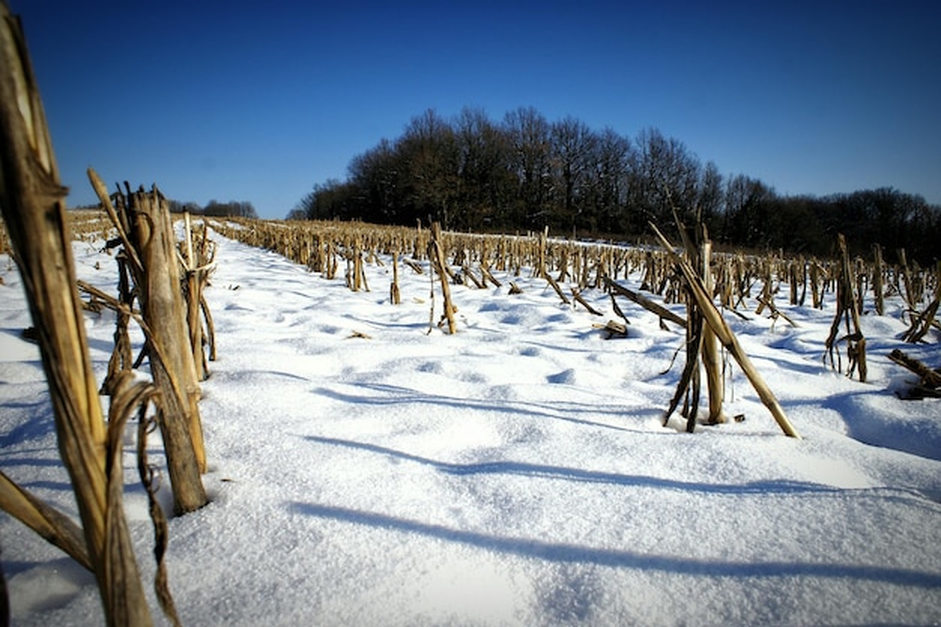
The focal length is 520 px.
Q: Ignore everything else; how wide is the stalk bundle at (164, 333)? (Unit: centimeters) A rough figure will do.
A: 3
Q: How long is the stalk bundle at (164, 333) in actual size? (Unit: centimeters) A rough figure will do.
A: 26
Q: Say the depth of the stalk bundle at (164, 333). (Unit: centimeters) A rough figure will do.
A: 42
